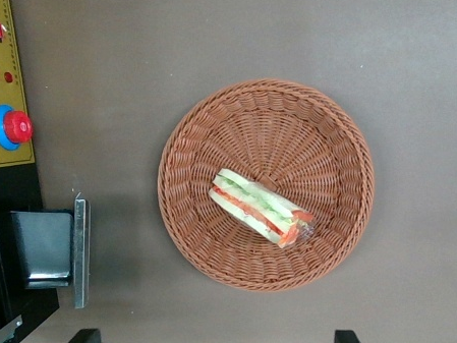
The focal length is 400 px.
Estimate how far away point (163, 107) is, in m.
0.567
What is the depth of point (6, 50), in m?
0.517
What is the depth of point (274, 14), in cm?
53.5
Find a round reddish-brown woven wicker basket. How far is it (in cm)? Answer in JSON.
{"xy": [329, 124], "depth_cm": 52.7}
